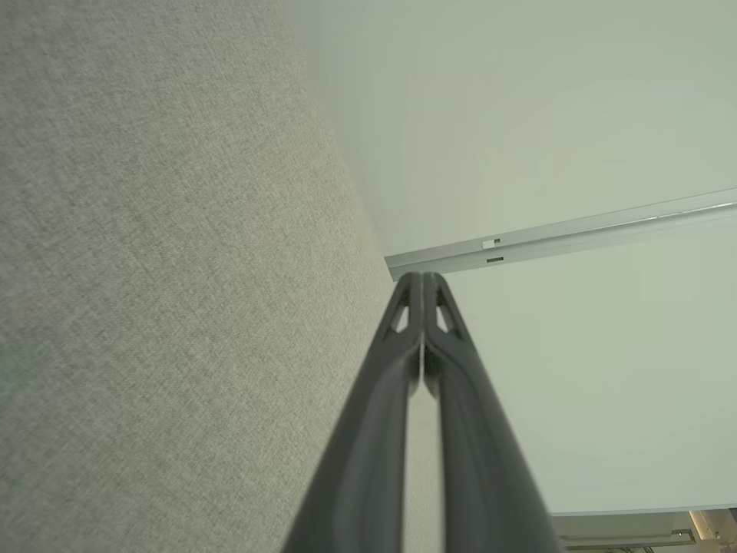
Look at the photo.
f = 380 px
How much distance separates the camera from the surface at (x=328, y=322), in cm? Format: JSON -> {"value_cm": 29.4}
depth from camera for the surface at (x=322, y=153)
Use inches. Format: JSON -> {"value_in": 13.6}
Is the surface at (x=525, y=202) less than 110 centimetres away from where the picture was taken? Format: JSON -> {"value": true}
